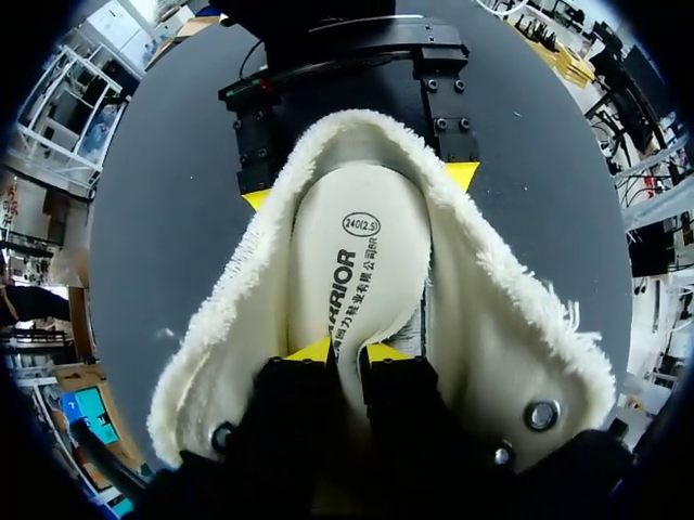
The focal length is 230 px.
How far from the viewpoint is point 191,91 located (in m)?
0.172

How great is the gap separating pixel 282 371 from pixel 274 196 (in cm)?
6.6

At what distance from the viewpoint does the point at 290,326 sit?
10.0 centimetres

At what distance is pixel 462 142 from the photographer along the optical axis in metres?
0.088

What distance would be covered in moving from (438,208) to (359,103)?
11.0 centimetres

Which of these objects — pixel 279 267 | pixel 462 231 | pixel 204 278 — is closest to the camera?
pixel 462 231

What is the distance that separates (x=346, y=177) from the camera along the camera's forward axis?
0.107 metres

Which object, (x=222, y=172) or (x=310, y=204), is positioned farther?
(x=222, y=172)

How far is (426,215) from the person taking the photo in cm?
9.9

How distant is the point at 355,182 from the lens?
0.349 ft

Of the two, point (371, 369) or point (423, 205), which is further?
point (423, 205)

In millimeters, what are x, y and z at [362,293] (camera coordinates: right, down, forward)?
(6, 17, 99)

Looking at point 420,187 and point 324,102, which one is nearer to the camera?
point 420,187

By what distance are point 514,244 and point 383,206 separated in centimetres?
9.0

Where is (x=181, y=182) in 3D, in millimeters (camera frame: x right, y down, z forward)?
(-143, -61, 150)

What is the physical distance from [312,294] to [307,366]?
35 millimetres

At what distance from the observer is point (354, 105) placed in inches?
5.47

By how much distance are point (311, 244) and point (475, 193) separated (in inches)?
4.03

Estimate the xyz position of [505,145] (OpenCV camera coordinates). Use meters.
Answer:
(0.113, -0.078, 0.123)

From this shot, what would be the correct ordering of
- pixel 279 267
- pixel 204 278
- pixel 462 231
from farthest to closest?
1. pixel 204 278
2. pixel 279 267
3. pixel 462 231

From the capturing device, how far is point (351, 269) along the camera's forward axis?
101 millimetres

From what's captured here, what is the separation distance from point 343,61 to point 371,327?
13.2cm

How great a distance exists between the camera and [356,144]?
9.9 centimetres
